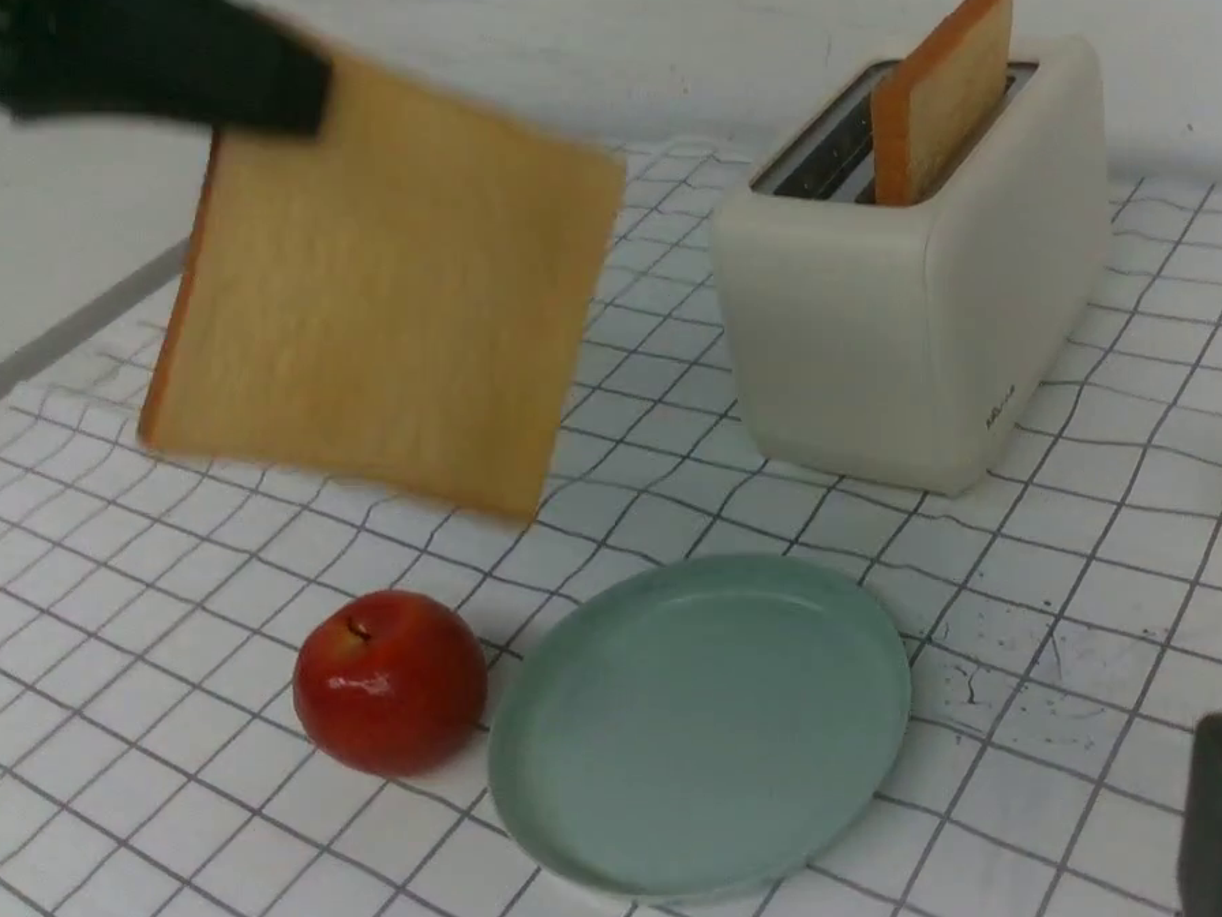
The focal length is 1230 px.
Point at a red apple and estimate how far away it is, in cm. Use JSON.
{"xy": [390, 661], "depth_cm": 53.2}
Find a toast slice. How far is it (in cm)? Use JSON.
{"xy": [403, 244], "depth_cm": 36.6}
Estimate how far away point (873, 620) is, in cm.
57.2
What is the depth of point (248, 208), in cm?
34.3
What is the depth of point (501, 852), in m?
0.522
